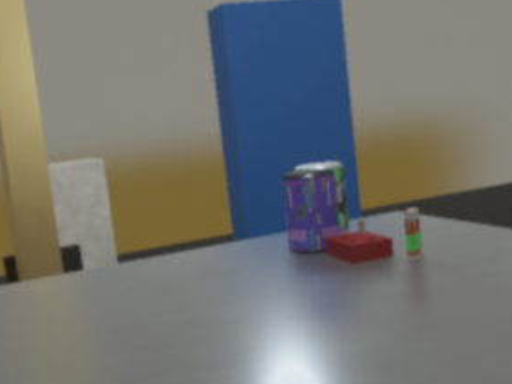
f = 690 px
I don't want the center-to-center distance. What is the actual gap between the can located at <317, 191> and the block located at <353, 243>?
1.1 centimetres
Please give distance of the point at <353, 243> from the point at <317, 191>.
10.0 centimetres
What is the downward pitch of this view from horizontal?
7 degrees
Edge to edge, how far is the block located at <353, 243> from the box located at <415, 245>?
2.7 centimetres
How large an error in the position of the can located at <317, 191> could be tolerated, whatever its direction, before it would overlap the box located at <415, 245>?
12.0 centimetres
